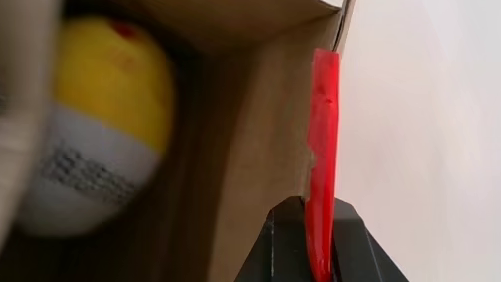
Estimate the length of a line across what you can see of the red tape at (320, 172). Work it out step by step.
Actual size ≈ 4.3 cm
Edges: (315, 280), (327, 50)
Size in the image = sqrt((327 - 315)^2 + (280 - 50)^2) = 230 px
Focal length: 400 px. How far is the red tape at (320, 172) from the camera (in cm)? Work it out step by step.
Depth = focal length * actual size / size in the image = 400 * 4.3 / 230 = 7.5 cm
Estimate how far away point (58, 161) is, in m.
0.119
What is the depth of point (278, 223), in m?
0.072
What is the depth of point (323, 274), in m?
0.064
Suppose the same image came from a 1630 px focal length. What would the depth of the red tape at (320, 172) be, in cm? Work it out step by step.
Depth = focal length * actual size / size in the image = 1630 * 4.3 / 230 = 30.5 cm
